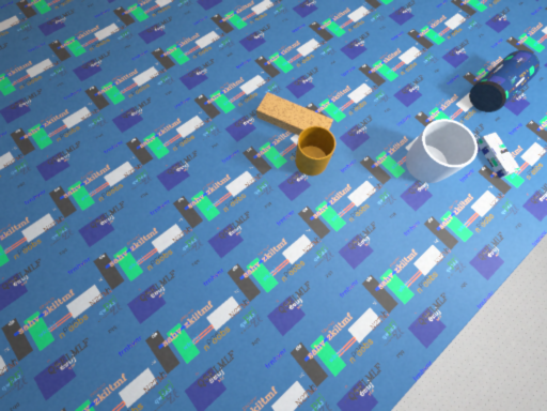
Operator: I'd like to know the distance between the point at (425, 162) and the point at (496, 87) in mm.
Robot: 216 mm.
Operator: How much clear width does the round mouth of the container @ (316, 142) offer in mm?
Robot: 60 mm.
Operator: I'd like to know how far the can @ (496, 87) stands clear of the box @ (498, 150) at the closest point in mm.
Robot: 48 mm.
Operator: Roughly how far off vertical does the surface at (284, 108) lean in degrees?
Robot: 90 deg.
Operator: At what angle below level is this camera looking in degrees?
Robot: 71 deg.
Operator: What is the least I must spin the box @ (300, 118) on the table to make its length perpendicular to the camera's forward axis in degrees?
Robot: 26 deg.
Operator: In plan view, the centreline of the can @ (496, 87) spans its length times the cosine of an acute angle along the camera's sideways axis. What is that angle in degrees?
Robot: 42 deg.
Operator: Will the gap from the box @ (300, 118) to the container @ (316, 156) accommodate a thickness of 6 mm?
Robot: Yes.
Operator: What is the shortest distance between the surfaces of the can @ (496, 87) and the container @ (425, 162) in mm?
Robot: 126 mm.
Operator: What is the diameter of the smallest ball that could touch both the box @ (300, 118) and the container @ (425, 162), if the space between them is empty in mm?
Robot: 151 mm.
